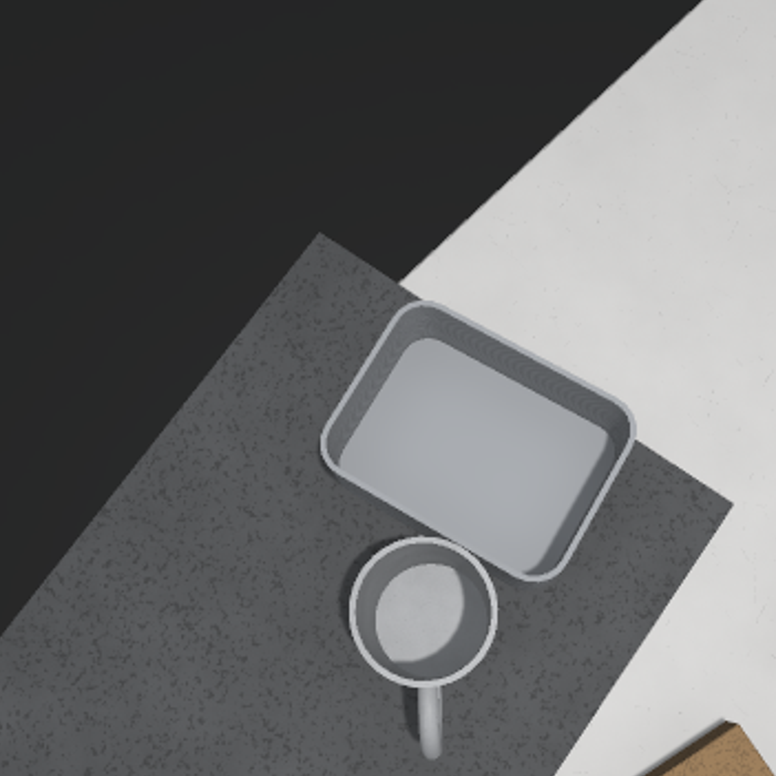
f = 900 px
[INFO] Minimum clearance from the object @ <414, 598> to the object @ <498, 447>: 0.2 inches
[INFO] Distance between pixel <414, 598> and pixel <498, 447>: 4.1 inches
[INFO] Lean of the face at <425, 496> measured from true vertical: 90°
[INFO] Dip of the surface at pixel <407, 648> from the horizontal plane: 0°
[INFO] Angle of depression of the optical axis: 72°
